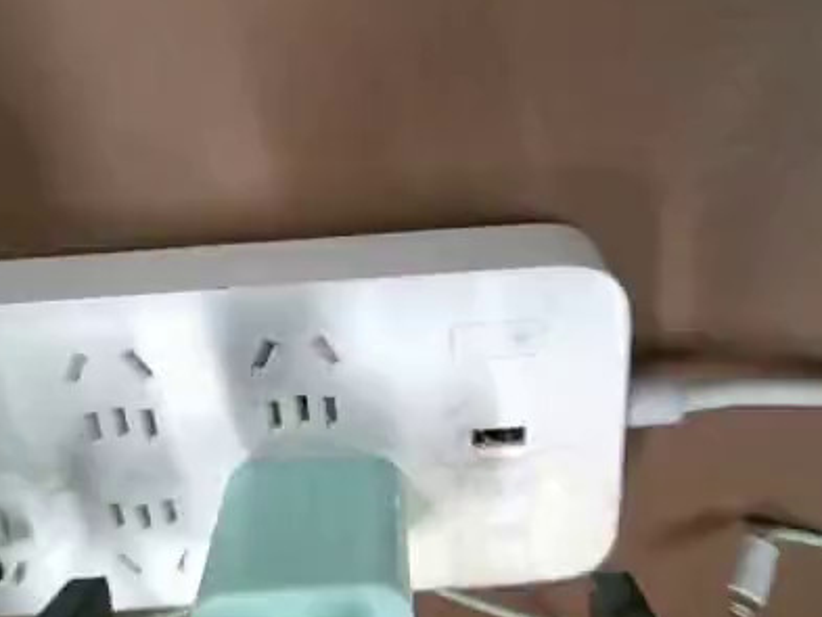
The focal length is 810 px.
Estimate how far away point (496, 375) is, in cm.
17.9
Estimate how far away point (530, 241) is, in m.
0.18
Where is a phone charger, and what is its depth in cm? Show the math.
Location: (302, 569)
Edge pixels: (203, 581), (407, 571)
Span in pixels = √((407 − 203)² + (581 − 571)²) = 204 px
True span ≈ 3.9 cm
Depth = focal length × true span / span in pixels = 810 × 3.9 / 204 = 15.5 cm
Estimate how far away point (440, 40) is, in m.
0.18
